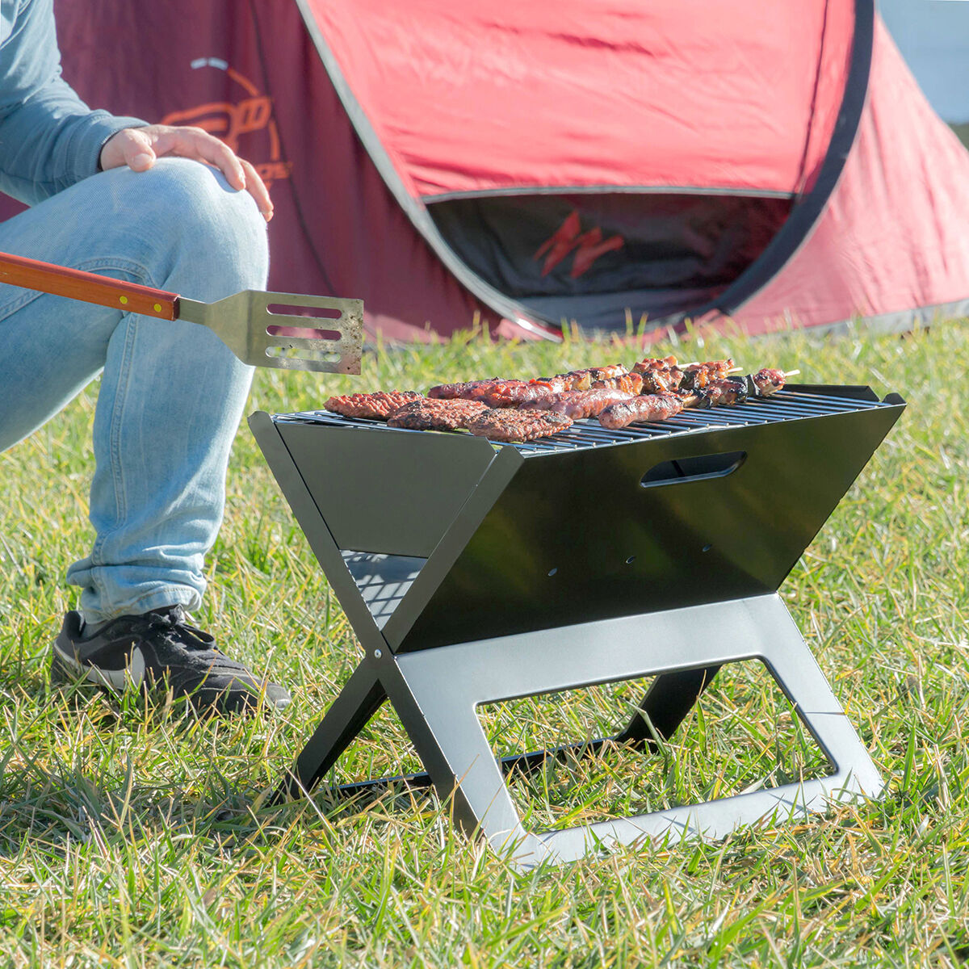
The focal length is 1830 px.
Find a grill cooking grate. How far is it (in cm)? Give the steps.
Pixel: (638, 433)
Edge pixels: (274, 418), (890, 404)
Span in the image = sqrt((890 - 274)**2 + (418 - 404)**2) = 616 px
Real span ~ 51.1 cm
Depth = focal length * real span / span in the image = 1830 * 51.1 / 616 = 151.8 cm
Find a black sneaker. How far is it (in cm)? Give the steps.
Pixel: (159, 662)
Edge pixels: (56, 639), (287, 691)
Span in the image = sqrt((287 - 56)**2 + (691 - 639)**2) = 237 px
Real span ~ 23.3 cm
Depth = focal length * real span / span in the image = 1830 * 23.3 / 237 = 179.9 cm
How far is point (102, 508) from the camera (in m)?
1.82
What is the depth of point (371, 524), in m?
1.50
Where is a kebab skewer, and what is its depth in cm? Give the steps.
Pixel: (696, 398)
Edge pixels: (599, 420), (793, 375)
Span in the image = sqrt((793 - 599)**2 + (420 - 375)**2) = 199 px
Real span ~ 17.6 cm
Depth = focal length * real span / span in the image = 1830 * 17.6 / 199 = 161.8 cm
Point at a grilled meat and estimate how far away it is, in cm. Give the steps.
Pixel: (581, 401)
Edge pixels: (527, 407), (635, 396)
Span in the image = sqrt((635 - 527)**2 + (407 - 396)**2) = 109 px
Real span ~ 9.5 cm
Depth = focal length * real span / span in the image = 1830 * 9.5 / 109 = 159.5 cm
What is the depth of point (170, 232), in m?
1.73
